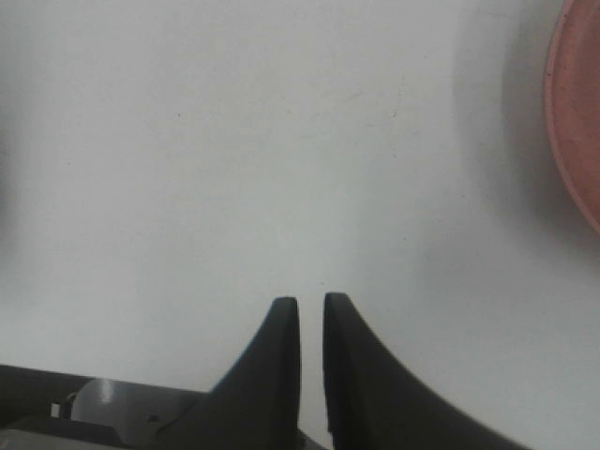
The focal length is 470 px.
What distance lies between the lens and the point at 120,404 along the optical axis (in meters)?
0.285

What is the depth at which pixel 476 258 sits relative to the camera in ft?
0.766

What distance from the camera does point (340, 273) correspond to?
25.0cm

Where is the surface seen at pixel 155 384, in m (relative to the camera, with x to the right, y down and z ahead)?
(-0.085, 0.104, 0.276)

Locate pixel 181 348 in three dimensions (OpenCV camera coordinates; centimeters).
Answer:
(-6.9, 8.2, 27.4)

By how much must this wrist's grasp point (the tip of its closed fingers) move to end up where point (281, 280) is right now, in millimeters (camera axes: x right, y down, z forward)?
(-15, 1, 143)

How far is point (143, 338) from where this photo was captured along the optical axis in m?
0.279

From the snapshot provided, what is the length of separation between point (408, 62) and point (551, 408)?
0.599ft

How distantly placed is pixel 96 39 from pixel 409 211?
213 mm

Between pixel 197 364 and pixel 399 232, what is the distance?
13.8 cm

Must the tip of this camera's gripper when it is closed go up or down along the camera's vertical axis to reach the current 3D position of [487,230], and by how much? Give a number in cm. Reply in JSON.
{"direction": "up", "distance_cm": 2.8}

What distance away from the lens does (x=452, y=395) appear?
0.234 meters

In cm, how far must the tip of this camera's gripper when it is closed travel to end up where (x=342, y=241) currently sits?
13.6

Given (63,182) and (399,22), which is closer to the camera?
(399,22)

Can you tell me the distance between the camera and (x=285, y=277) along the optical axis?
25.9 cm

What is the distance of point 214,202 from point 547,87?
0.589 feet

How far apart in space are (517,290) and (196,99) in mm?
198

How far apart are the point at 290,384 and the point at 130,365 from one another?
21.5cm

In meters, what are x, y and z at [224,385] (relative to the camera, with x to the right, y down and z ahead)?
(-0.013, 0.029, 0.078)

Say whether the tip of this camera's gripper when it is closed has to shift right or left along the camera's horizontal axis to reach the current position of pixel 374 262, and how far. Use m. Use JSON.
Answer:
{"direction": "right", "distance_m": 0.034}

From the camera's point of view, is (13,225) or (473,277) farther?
(13,225)

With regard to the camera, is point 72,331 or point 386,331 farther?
point 72,331

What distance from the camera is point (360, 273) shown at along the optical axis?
24.7cm

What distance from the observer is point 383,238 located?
0.800ft

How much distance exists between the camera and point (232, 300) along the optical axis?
26.7cm
